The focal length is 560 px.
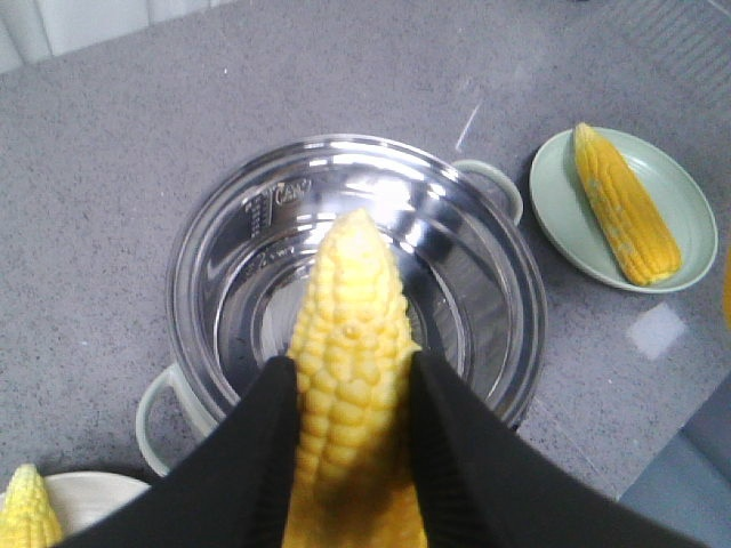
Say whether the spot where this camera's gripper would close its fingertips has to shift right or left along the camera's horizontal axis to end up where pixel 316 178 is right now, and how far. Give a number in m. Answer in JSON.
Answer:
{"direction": "left", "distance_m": 0.026}

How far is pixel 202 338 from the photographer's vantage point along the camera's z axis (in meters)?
0.311

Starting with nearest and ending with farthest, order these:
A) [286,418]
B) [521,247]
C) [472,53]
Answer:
[286,418]
[521,247]
[472,53]

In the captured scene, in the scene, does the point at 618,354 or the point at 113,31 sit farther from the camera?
the point at 113,31

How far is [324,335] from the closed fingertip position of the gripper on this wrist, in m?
0.014

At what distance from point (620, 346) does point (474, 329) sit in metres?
0.181

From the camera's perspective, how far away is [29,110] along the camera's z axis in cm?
51.5

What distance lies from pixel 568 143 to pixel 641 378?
248 mm

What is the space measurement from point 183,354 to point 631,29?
0.714 m

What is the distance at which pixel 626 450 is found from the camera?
44.9 cm

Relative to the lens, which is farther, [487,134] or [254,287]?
[487,134]

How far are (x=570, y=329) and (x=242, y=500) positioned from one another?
1.553ft

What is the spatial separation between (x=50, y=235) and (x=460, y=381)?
1.490 feet

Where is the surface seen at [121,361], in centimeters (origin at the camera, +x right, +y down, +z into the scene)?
(-17.7, 8.4, 43.1)

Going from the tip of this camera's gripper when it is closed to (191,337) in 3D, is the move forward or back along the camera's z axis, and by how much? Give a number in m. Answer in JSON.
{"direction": "forward", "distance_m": 0.190}

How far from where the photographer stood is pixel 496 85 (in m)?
0.635

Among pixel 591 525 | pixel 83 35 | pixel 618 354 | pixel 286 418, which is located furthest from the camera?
pixel 83 35

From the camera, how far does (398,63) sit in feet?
2.037

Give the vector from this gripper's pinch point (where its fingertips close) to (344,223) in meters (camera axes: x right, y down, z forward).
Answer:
(-0.002, -0.037, 0.007)

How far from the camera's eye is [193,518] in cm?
6.3

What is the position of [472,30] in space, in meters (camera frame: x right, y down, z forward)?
(0.142, -0.265, 0.675)

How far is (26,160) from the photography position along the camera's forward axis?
0.493m

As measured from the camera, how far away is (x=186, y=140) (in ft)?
1.756

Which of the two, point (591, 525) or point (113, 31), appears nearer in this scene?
point (591, 525)

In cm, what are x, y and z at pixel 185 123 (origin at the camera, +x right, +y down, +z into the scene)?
(-16.3, -12.4, 54.5)

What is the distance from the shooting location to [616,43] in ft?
2.350

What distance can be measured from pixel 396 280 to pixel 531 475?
0.060 m
